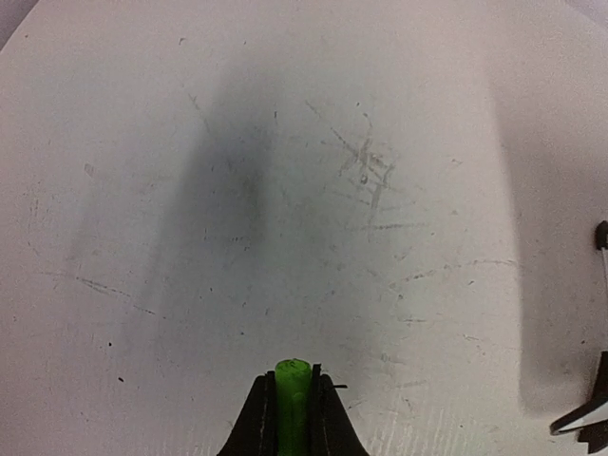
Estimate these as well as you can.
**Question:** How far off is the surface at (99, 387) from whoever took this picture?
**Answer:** 13.3 cm.

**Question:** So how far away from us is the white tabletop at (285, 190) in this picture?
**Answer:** 16.7 cm.

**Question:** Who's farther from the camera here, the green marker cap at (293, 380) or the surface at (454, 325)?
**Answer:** The surface at (454, 325).

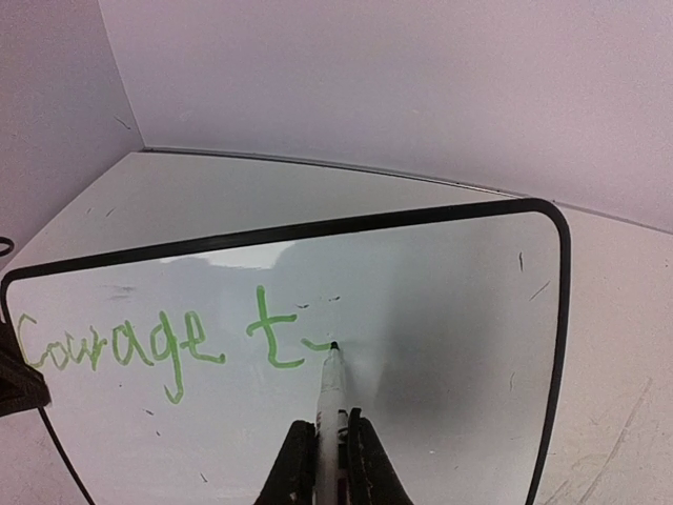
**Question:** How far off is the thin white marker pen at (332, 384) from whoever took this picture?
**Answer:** 11.6 cm.

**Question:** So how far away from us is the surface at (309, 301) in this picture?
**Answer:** 14.1 cm.

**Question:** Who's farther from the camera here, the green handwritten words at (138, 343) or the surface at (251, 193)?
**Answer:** The surface at (251, 193).

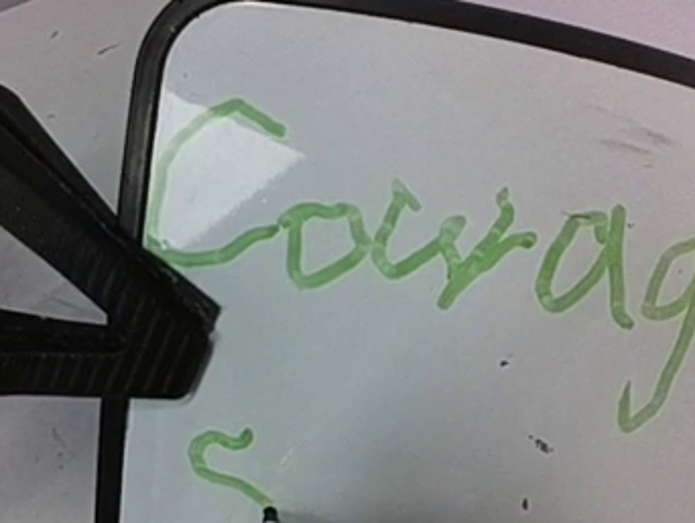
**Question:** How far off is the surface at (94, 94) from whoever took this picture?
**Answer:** 47.5 cm.

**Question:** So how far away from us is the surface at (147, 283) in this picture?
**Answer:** 12.7 cm.

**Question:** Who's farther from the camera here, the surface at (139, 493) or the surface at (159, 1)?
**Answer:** The surface at (159, 1).

